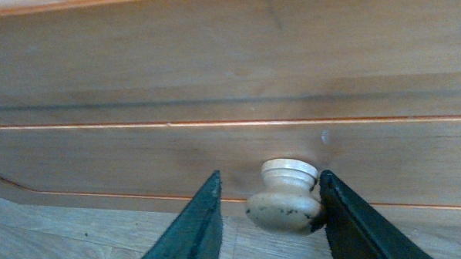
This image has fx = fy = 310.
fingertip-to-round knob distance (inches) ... 0.6
